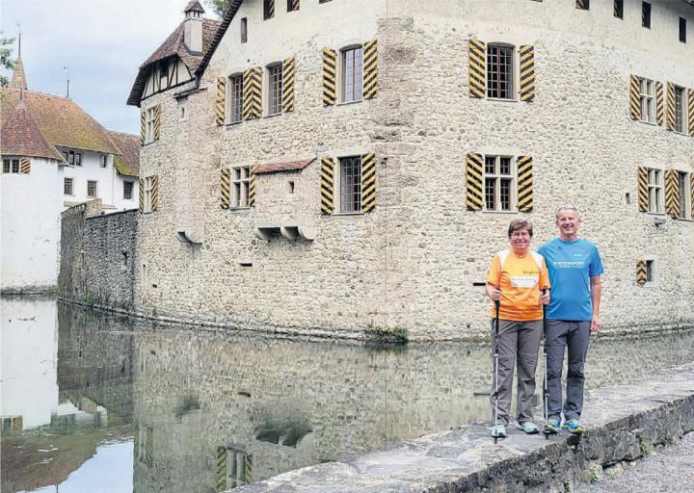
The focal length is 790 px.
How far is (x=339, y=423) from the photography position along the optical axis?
30.1ft

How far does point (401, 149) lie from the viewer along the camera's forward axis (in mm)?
17766

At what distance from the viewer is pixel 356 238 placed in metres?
18.2

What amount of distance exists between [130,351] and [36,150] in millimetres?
25996

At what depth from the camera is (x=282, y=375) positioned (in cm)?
1295

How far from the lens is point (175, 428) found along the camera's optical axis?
9.02 meters

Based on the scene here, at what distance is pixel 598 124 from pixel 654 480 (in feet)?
49.9

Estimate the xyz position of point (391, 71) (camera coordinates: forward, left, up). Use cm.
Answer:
(1789, -101, 395)

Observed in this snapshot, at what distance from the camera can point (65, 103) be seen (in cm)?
4762

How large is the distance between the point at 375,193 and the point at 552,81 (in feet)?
17.1

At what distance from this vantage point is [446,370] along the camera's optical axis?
13672 millimetres

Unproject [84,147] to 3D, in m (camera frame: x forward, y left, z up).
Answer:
(45.81, 15.18, 5.71)

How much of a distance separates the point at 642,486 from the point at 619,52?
1669cm

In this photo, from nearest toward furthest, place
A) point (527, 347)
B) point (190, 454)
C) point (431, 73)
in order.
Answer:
point (527, 347) → point (190, 454) → point (431, 73)

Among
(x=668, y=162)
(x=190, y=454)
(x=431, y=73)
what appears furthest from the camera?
(x=668, y=162)

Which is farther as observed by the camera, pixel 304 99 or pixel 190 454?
pixel 304 99

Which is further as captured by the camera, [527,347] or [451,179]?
[451,179]

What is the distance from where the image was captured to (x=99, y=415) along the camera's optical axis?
9961 millimetres

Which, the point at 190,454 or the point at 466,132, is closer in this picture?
the point at 190,454

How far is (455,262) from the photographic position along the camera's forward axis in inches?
713

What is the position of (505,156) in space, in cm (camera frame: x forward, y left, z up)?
(1859, -372, 211)

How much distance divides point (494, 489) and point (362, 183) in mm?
13347

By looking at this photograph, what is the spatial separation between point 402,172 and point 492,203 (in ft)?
8.17
